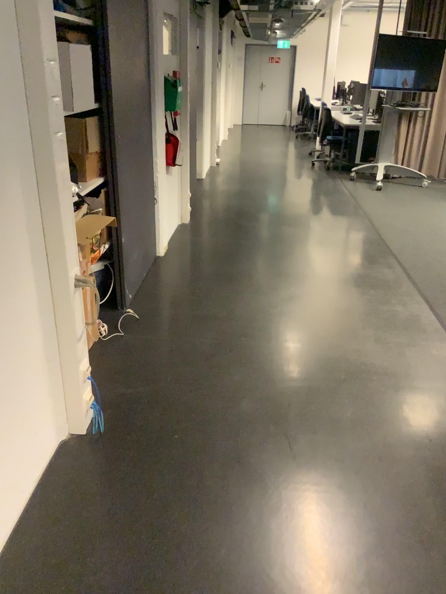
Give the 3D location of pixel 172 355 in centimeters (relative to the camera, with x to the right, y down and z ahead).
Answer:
(-28, 36, 273)

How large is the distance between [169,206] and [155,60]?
4.15 ft

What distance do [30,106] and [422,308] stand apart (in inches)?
109

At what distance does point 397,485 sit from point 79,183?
81.4 inches

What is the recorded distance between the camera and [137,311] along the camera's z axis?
3.20m

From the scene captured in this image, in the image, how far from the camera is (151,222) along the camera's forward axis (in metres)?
3.44

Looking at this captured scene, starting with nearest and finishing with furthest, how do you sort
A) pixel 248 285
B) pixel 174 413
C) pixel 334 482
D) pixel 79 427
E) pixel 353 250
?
pixel 334 482
pixel 79 427
pixel 174 413
pixel 248 285
pixel 353 250

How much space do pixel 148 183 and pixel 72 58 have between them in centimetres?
111

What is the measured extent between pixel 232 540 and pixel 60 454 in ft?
2.57

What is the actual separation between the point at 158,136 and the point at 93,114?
1.25 meters

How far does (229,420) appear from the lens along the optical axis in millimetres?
2238

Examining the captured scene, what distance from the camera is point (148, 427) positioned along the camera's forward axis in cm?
218

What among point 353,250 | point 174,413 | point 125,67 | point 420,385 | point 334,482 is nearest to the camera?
point 334,482

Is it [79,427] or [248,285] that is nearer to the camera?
[79,427]

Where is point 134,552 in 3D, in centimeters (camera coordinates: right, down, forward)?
(-29, 86, 162)

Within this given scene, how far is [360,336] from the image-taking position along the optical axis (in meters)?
2.98

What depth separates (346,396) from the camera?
7.93 ft

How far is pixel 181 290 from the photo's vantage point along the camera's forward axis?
11.6 ft

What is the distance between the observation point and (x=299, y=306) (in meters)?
3.34

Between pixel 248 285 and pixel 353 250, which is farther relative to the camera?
pixel 353 250

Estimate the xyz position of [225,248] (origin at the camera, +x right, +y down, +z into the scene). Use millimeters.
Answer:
(29, -375, 4383)

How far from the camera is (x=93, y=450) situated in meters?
2.03

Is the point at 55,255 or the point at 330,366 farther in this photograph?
the point at 330,366
